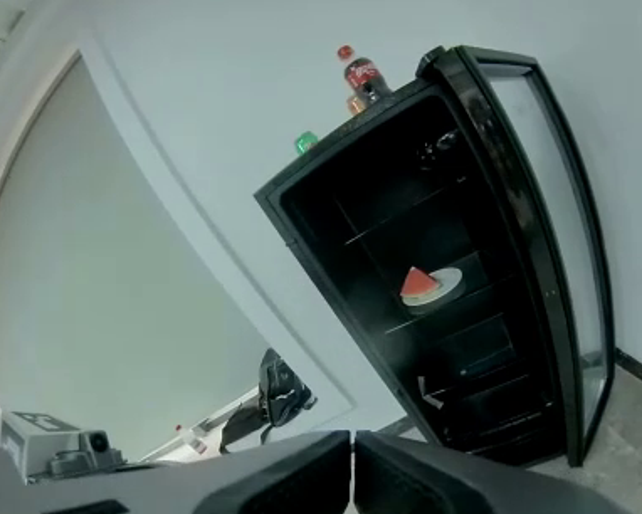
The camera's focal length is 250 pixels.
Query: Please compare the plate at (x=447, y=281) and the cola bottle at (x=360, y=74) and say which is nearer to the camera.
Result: Should be the cola bottle.
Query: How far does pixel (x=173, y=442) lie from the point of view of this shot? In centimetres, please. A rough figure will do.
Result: The depth is 116 centimetres.
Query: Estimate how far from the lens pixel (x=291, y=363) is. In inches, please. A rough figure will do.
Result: That's 38 inches.
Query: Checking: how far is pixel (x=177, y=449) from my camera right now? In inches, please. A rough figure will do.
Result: 46 inches.
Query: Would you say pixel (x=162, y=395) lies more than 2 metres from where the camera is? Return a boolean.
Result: False
